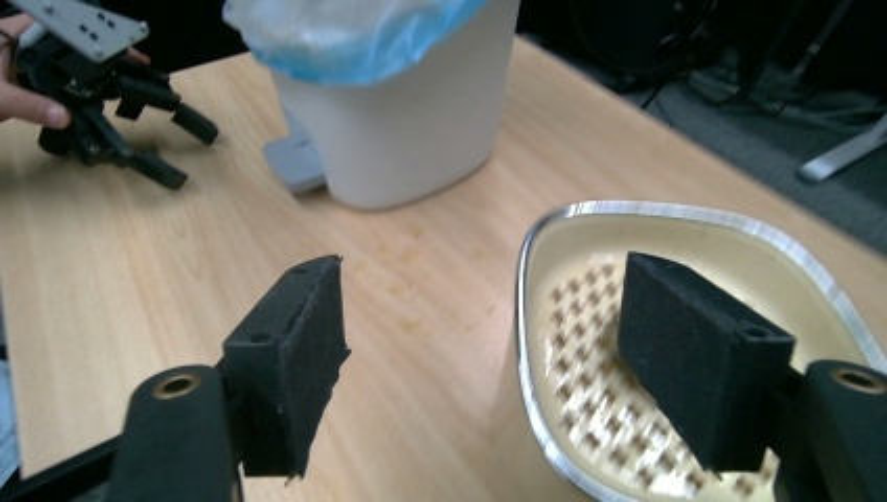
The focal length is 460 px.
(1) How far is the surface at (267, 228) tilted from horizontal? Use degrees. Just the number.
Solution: 0
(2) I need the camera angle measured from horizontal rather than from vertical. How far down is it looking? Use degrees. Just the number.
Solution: 51
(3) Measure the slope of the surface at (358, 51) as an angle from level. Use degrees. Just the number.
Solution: 83
